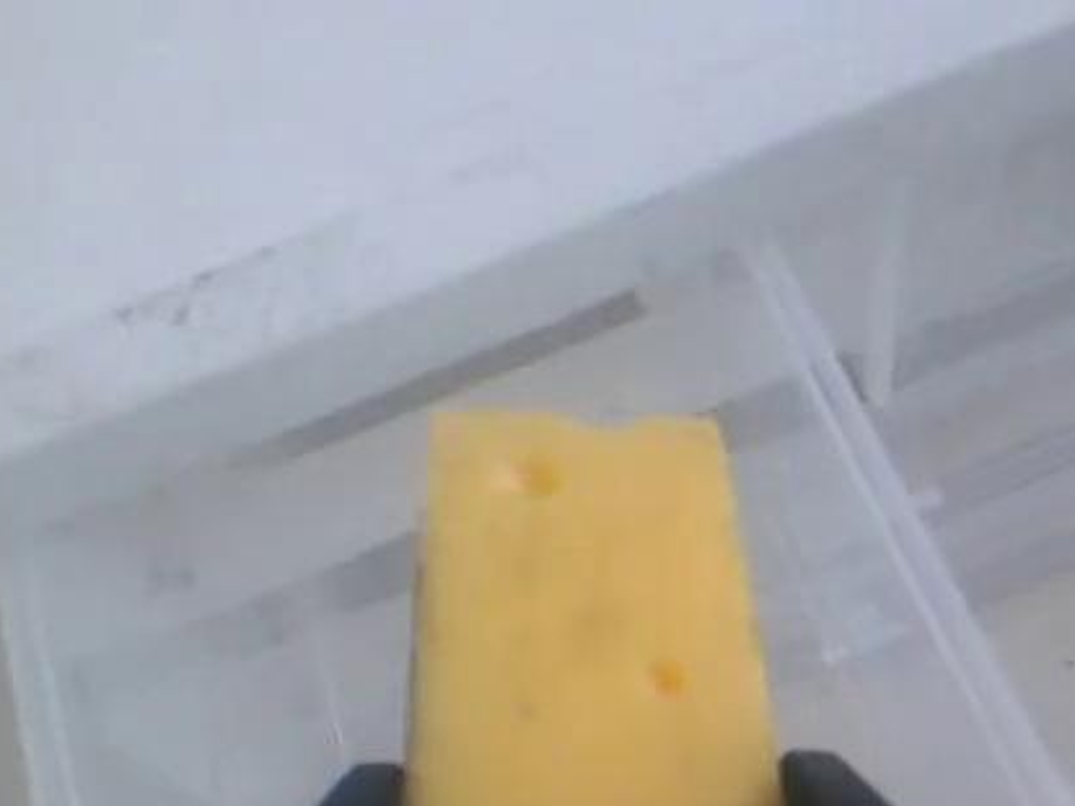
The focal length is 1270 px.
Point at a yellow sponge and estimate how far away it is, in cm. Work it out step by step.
Position in the image: (589, 721)
Opposite edges: (410, 729), (772, 732)
Span in pixels = sqrt((772 - 410)**2 + (732 - 729)**2) = 362 px
Actual span ~ 3.3 cm
Distance = focal length * actual span / span in pixels = 1270 * 3.3 / 362 = 11.6 cm
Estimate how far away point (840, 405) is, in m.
0.294
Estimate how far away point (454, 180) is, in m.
0.203
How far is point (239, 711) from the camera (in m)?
0.311
